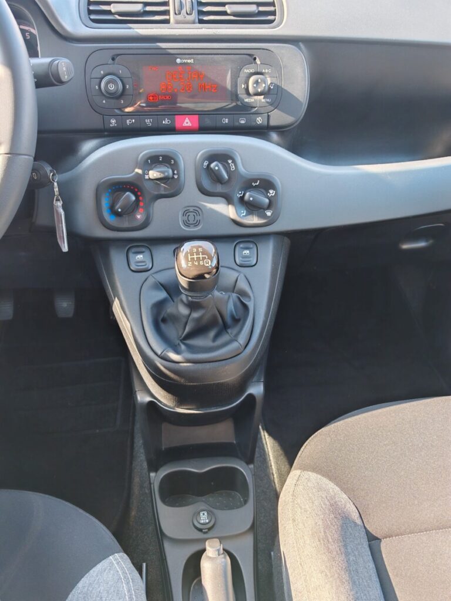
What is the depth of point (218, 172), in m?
0.59
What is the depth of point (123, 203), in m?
0.58
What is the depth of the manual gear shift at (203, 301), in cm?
53.4
